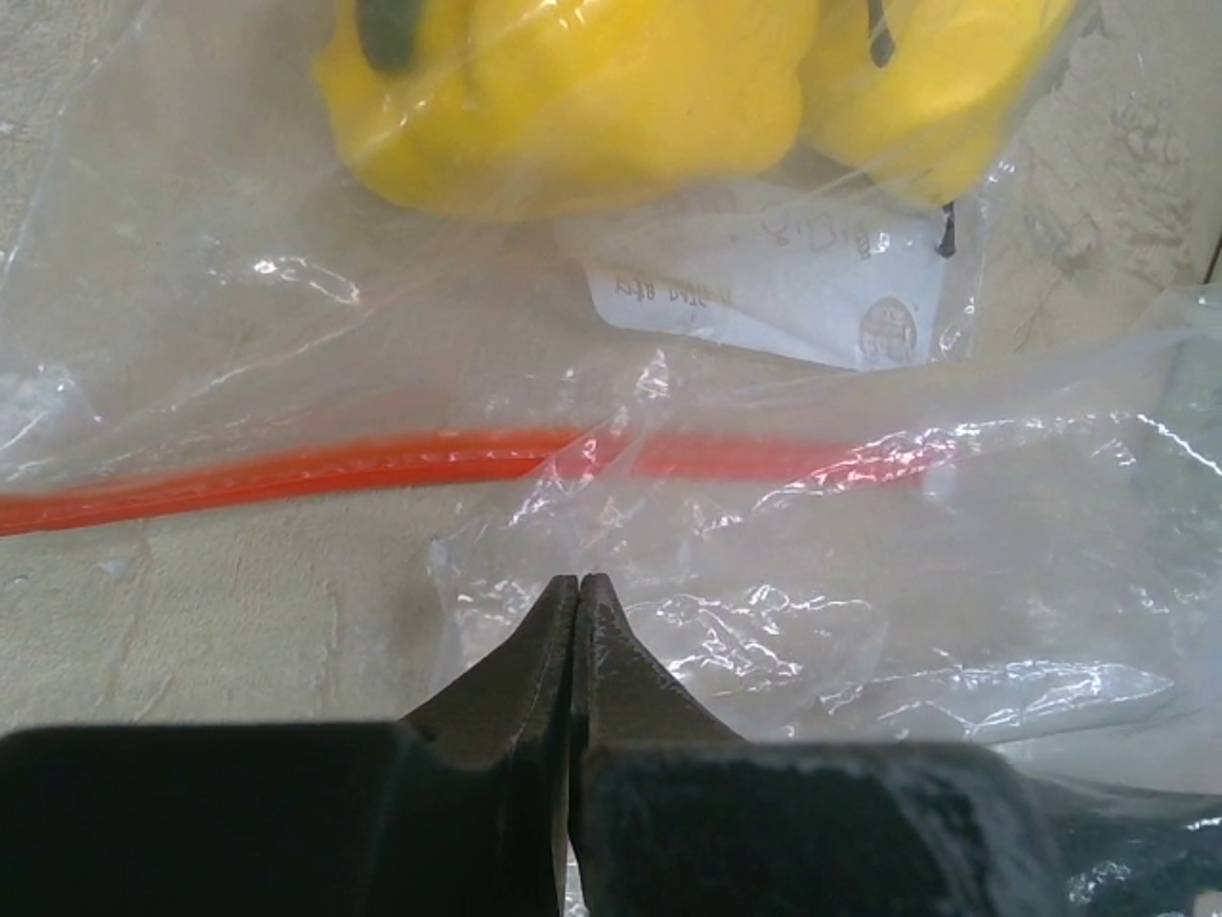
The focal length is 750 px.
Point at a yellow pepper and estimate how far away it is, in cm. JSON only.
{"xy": [485, 109], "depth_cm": 11.0}
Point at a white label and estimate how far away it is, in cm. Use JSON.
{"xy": [757, 266], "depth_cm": 20.5}
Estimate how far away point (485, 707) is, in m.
0.082
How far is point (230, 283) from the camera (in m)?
0.146
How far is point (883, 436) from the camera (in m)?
0.247
